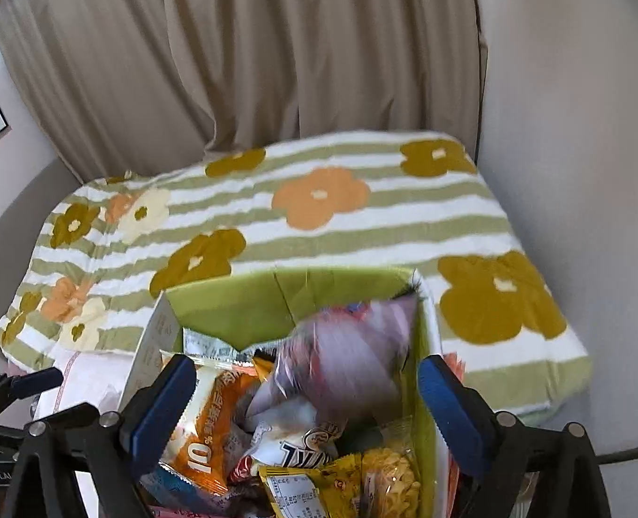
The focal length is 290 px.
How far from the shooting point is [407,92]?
1.020 meters

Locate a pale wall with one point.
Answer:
(586, 146)

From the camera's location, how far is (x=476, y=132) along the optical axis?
999mm

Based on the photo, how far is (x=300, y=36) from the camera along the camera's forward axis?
2.824 ft

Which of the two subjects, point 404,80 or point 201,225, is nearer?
point 201,225

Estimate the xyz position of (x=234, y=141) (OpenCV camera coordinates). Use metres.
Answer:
(-0.396, -0.567, 1.243)

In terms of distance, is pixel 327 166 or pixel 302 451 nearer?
pixel 302 451

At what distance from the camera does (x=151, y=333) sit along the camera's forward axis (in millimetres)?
237

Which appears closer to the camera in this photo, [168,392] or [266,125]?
[168,392]

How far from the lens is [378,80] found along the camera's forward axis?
1.016 metres

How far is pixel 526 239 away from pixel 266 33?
1.200m

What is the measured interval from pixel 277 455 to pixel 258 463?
16 millimetres

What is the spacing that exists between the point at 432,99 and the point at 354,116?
35.6cm

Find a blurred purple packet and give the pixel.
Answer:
(342, 358)

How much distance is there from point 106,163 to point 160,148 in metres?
0.407

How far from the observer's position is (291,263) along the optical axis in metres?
0.688

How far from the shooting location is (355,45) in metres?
0.883

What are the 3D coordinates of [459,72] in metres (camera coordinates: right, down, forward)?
(0.561, -0.742, 0.855)

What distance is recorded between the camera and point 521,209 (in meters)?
0.774

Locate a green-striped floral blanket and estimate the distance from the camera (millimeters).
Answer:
[351,221], 739 millimeters
